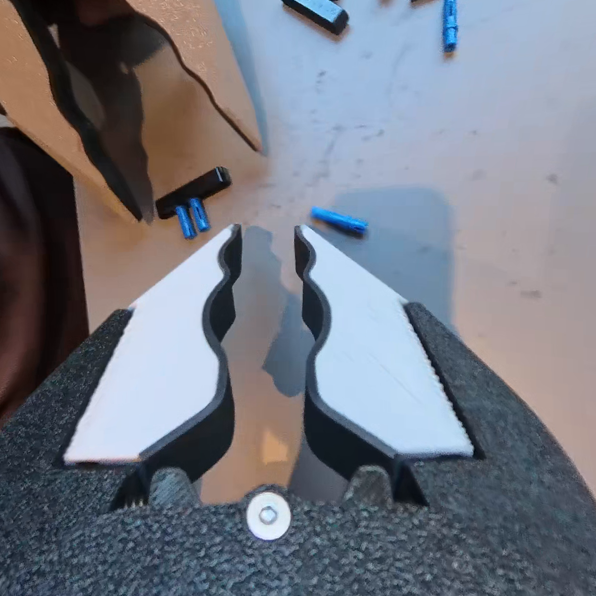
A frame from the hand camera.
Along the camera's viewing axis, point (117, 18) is 204mm out.
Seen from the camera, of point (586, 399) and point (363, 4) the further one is point (363, 4).
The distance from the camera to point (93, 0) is 167mm.
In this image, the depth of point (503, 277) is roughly 145mm.
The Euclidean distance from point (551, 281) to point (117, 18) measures 256mm.
